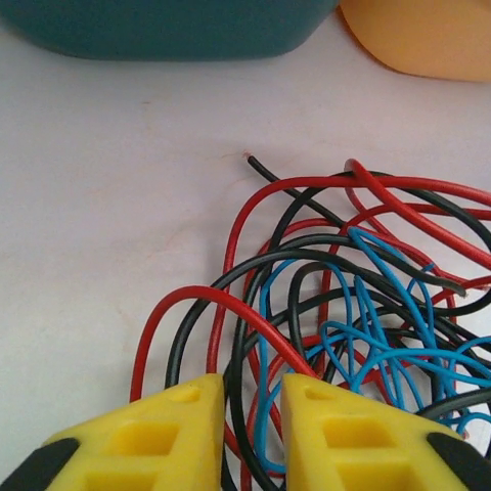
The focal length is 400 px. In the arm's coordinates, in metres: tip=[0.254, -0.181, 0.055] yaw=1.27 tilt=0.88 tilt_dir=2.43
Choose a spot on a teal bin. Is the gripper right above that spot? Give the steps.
Teal bin: at (164, 26)
Going straight down, the gripper lands at: (242, 394)
Gap right in the image ≈ -0.025 m
Gap up in the image ≈ 0.113 m
Image right, in the arm's axes = (cos(yaw), sin(yaw)) = (cos(1.27), sin(1.27)) = (0.296, 0.955)
Image up, in the arm's axes = (-sin(yaw), cos(yaw)) = (-0.955, 0.296)
Move = gap right · image right + gap up · image up = -0.025 · (0.296, 0.955) + 0.113 · (-0.955, 0.296) = (-0.115, 0.010) m
Goal = tip + move = (0.254, -0.181) + (-0.115, 0.010) = (0.139, -0.171) m
Distance to move = √((-0.115)² + 0.010²) = 0.115 m
Lined up (within 0.02 m)? 0.115 ≥ 0.02, so no
